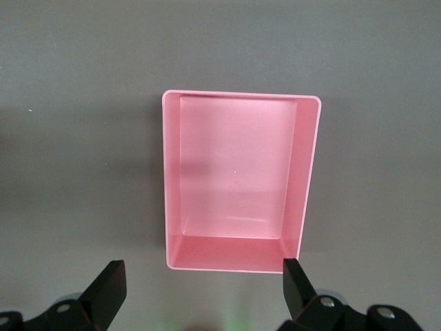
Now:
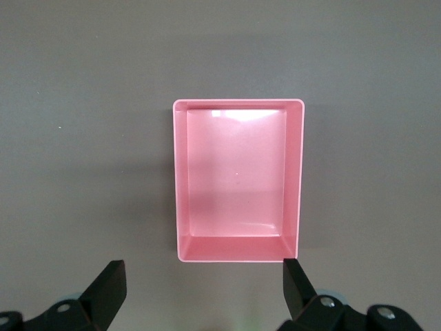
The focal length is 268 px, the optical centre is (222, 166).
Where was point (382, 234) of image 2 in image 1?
[388, 241]
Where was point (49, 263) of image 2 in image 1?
[28, 256]
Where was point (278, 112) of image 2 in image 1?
[286, 105]
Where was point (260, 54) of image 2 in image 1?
[270, 33]
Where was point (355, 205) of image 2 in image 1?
[363, 211]
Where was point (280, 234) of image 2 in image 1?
[279, 236]
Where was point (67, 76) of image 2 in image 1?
[35, 49]
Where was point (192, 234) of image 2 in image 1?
[183, 233]
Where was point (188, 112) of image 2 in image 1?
[181, 100]
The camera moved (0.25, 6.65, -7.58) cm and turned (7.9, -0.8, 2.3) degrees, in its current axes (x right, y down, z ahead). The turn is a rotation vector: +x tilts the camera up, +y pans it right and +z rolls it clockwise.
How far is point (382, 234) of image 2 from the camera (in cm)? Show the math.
Match in image 1: (388, 241)
Lens distortion: small
Without the rotation = (388, 241) rotated by (-7.9, 0.8, -2.3) degrees = (405, 276)
Parallax in y = 276 − 234 = 42 px
Pixels from centre = 276 − 166 = 110 px
Depth = (focal length × move down − pixels from centre × move ahead) ÷ parallax = (268 × 6.65 − 110 × (-7.58)) ÷ 42 = (1782.2 − (-833.8)) ÷ 42 = 2616 ÷ 42 = 62.3 cm
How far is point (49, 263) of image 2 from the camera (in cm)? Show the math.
Match in image 1: (28, 256)
Lens distortion: small
Without the rotation = (28, 256) rotated by (-7.9, 0.8, -2.3) degrees = (27, 306)
Parallax in y = 306 − 263 = 43 px
Pixels from centre = 306 − 166 = 140 px
Depth = (focal length × move down − pixels from centre × move ahead) ÷ parallax = (268 × 6.65 − 140 × (-7.58)) ÷ 43 = (1782.2 − (-1061.2)) ÷ 43 = 2843.4 ÷ 43 = 66.1 cm
